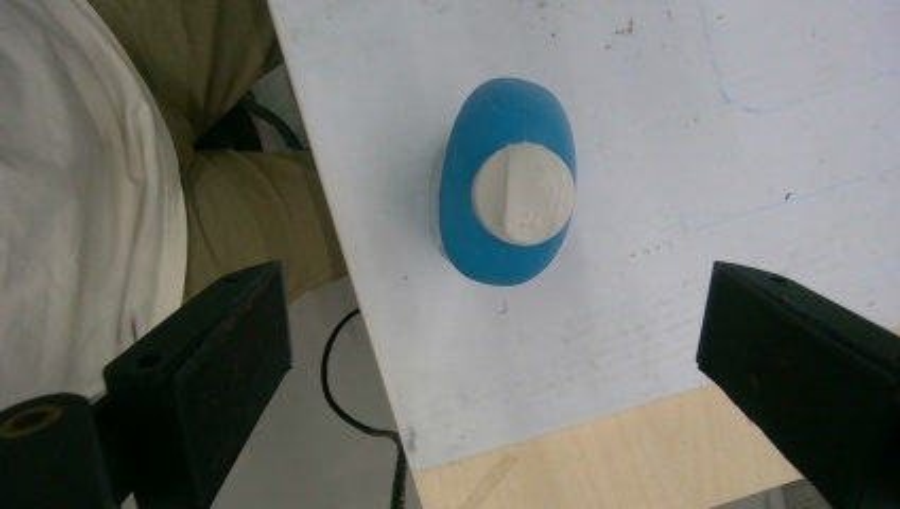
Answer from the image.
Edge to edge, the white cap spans three centimetres.
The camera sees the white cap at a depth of fourteen centimetres.
